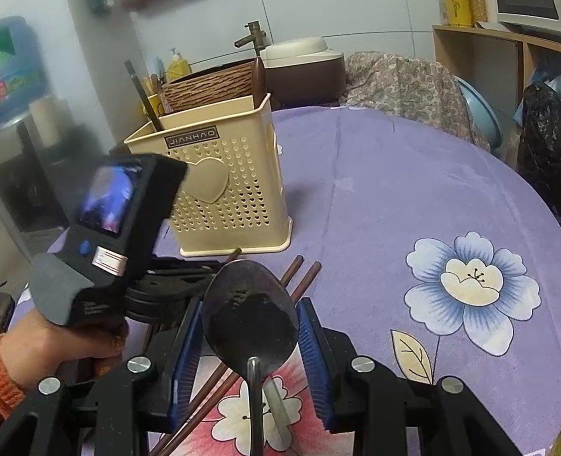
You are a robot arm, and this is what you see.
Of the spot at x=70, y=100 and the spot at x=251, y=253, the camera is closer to the spot at x=251, y=253.
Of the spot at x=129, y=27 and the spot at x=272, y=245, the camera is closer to the spot at x=272, y=245.
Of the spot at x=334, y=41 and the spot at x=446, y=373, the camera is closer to the spot at x=446, y=373.
